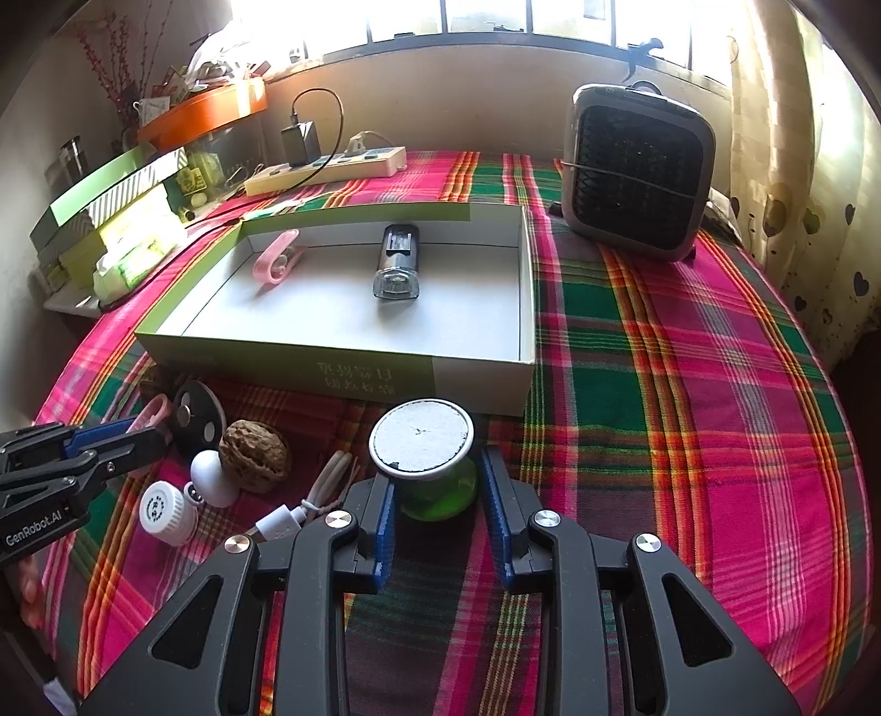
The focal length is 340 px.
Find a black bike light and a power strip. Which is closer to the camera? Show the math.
Black bike light: pixel (396, 261), depth ≈ 19.2 cm
Power strip: pixel (327, 174), depth ≈ 38.7 cm
Comparison: 19.2 < 38.7
Answer: black bike light
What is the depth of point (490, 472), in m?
0.101
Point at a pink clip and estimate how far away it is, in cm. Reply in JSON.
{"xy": [275, 256], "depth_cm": 21.5}
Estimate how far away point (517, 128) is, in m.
0.451
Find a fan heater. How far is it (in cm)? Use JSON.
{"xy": [638, 170], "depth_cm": 17.6}
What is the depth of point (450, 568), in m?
0.106
